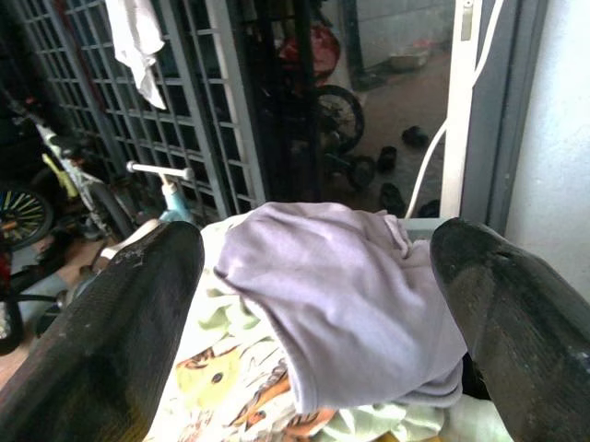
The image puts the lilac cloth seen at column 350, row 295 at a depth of two hundred fifty-five millimetres.
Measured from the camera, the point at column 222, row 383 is two hundred sixty-one millimetres away.
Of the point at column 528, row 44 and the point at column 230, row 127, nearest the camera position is the point at column 528, row 44.
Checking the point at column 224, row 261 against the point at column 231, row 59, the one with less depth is the point at column 224, row 261.
